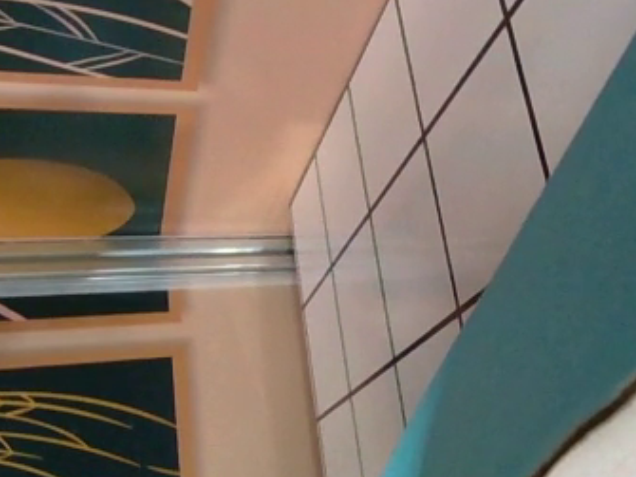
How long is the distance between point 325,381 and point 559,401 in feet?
1.85

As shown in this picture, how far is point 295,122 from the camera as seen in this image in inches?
22.75

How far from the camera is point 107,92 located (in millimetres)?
517

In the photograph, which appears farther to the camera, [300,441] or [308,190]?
[300,441]

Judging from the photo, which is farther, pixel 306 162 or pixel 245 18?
pixel 306 162

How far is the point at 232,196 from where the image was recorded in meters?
0.68

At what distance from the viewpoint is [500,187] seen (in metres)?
0.33

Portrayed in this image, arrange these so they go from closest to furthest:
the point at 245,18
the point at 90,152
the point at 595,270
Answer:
the point at 595,270
the point at 245,18
the point at 90,152

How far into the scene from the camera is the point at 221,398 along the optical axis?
732 mm

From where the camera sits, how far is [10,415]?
0.69m

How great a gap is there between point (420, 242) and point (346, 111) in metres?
0.16

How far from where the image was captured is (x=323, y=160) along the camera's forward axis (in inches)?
23.51

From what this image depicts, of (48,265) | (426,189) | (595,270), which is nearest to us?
(595,270)

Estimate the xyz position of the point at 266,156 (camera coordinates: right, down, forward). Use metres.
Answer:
(-0.040, -0.066, 0.621)

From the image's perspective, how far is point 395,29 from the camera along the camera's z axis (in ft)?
1.45

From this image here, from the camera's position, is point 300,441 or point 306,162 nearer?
point 306,162

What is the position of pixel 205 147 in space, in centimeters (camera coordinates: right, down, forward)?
(-8.5, -7.0, 59.8)

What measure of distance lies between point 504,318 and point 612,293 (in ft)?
0.05

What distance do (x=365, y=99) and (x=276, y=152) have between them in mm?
136

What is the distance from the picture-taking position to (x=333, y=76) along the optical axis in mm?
526

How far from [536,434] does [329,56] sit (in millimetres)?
462

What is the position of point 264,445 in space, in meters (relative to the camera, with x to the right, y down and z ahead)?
(-0.050, 0.198, 0.721)

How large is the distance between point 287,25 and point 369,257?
15.4 centimetres
